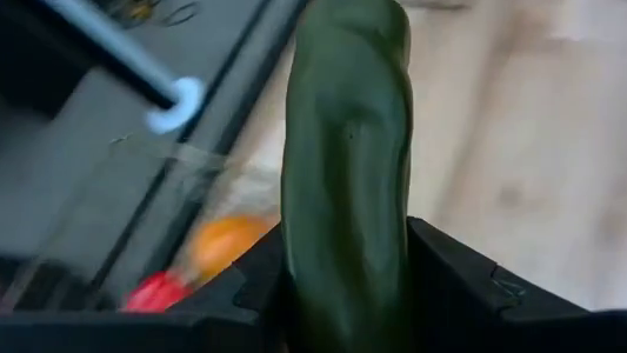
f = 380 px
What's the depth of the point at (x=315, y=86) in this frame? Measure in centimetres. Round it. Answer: ~9 centimetres
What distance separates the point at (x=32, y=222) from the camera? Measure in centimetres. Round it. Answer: ~197 centimetres
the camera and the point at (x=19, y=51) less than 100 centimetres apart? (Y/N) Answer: N
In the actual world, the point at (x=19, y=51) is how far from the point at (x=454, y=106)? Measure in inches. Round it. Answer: ~104 inches
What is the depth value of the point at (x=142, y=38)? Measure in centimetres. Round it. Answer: ~232 centimetres
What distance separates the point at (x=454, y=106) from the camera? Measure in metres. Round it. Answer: ~0.34 metres
